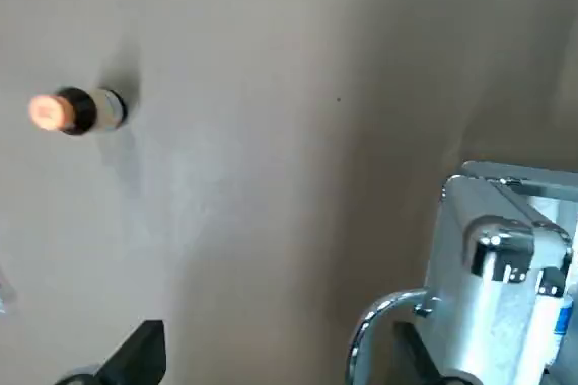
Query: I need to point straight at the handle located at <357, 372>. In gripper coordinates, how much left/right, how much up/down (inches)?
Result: 1.7 inches to the right / 2.7 inches down
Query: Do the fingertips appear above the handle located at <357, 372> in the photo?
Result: yes
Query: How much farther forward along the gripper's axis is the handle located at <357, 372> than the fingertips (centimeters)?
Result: 8.6 centimeters
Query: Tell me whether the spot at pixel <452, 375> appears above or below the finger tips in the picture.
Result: below
